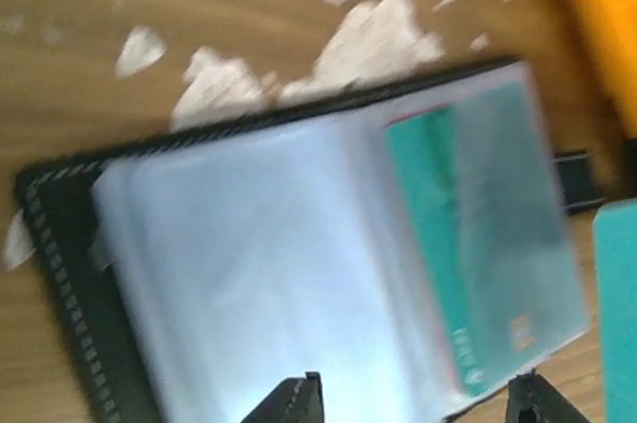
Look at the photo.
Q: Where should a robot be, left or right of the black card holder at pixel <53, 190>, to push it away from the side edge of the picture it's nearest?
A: Left.
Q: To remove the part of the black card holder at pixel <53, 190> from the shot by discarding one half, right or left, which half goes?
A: Left.
